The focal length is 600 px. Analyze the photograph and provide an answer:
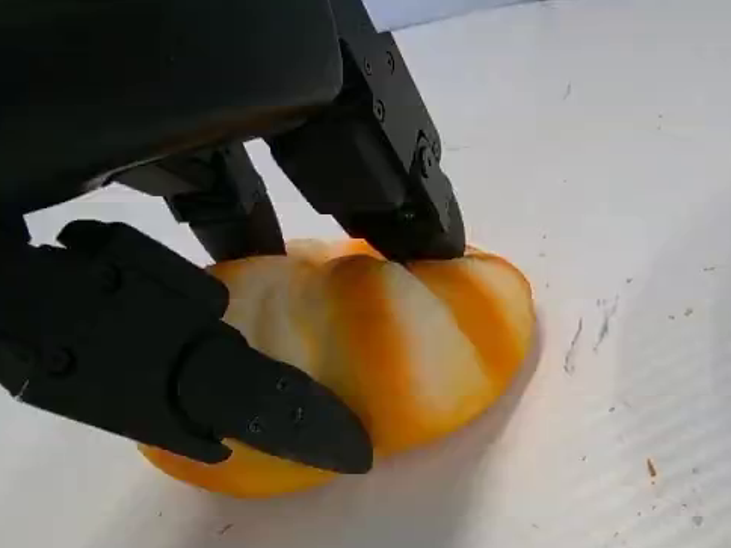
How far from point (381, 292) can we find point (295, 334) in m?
0.022

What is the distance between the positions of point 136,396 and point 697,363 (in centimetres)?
13.2

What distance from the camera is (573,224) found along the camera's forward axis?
211mm

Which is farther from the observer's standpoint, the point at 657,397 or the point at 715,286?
the point at 715,286

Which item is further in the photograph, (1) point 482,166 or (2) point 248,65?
(1) point 482,166

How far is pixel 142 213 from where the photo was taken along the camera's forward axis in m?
0.353

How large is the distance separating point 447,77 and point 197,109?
0.322 metres

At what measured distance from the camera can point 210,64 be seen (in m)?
0.067

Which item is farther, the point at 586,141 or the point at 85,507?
the point at 586,141

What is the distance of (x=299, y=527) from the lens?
0.150m

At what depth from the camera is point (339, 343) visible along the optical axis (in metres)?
0.138

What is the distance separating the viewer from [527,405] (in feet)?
0.515

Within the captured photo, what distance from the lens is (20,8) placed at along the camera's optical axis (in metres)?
0.054

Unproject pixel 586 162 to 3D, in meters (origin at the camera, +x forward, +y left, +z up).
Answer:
(0.240, -0.089, 0.045)

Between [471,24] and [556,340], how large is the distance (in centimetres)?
32.2

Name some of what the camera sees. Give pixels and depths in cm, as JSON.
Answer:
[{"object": "bread", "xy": [388, 340], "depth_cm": 14.0}]

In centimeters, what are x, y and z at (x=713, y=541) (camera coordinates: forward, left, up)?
(11.7, -6.7, -5.2)

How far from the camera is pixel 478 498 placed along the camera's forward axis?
14.1cm
